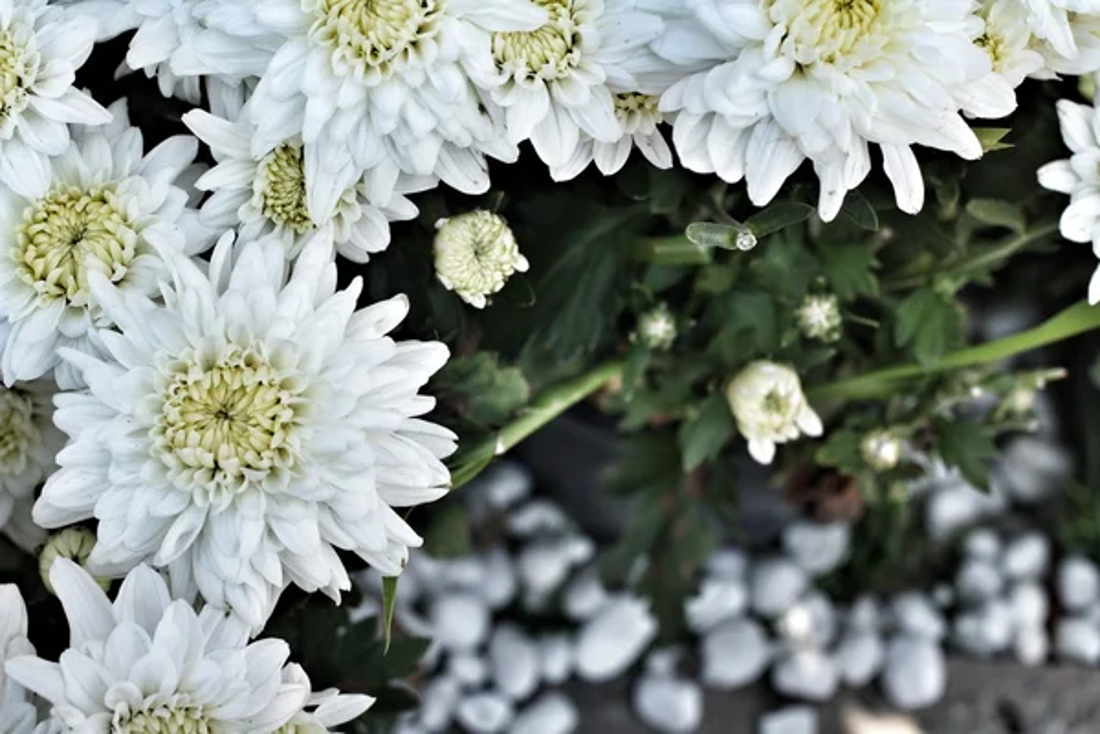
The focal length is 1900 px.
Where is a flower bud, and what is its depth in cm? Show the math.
Pixel: (770, 408)
Edges: (750, 366), (785, 441)
Size in the image = √((785 − 750)² + (441 − 366)²) = 83 px
Real size ≈ 1.7 cm
Distance from the camera = focal length × real size / size in the image = 1900 × 1.7 / 83 = 38.9 cm
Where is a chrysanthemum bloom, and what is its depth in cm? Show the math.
Pixel: (248, 428)
Edges: (57, 457), (431, 399)
Size in the image = √((431 − 57)² + (457 − 399)²) = 378 px
Real size ≈ 6.6 cm
Distance from the camera = focal length × real size / size in the image = 1900 × 6.6 / 378 = 33.2 cm
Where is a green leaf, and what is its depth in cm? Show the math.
Pixel: (928, 325)
Edges: (921, 289), (934, 362)
Size in the image = √((934 − 921)² + (362 − 289)²) = 74 px
Real size ≈ 1.5 cm
Distance from the camera = focal length × real size / size in the image = 1900 × 1.5 / 74 = 38.5 cm
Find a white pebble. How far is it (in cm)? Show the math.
Pixel: (615, 639)
Edges: (582, 676), (644, 602)
Size in the image = √((644 − 582)² + (676 − 602)²) = 97 px
Real size ≈ 2.7 cm
Distance from the camera = focal length × real size / size in the image = 1900 × 2.7 / 97 = 52.9 cm
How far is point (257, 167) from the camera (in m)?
0.344
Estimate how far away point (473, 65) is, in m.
0.325
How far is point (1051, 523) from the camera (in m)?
0.567
